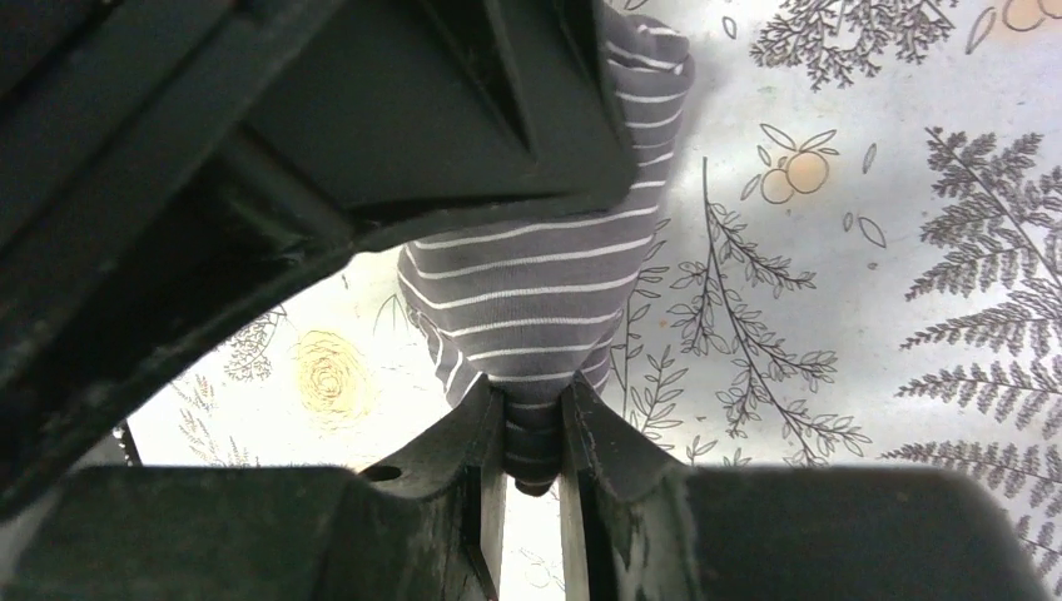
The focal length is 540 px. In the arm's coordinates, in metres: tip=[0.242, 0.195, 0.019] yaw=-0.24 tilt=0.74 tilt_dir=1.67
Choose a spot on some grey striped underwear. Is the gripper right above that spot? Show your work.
Grey striped underwear: pixel (517, 288)
Where the gripper would land: (550, 356)
Gap right in the image ≈ 0.005 m (measured parallel to the ground, though from here the point appears left of the landing spot)
Gap up in the image ≈ 0.028 m
Image right, in the arm's axes = (cos(yaw), sin(yaw)) = (cos(-0.24), sin(-0.24)) = (0.971, -0.238)
Image up, in the arm's axes = (-sin(yaw), cos(yaw)) = (0.238, 0.971)
Move = gap right × image right + gap up × image up = 0.005 × (0.971, -0.238) + 0.028 × (0.238, 0.971) = (0.012, 0.026) m
Target = tip + move = (0.242, 0.195) + (0.012, 0.026) = (0.254, 0.221) m
Distance to move = √(0.012² + 0.026²) = 0.029 m
Lined up (within 0.02 m)? 0.029 ≥ 0.02, so no
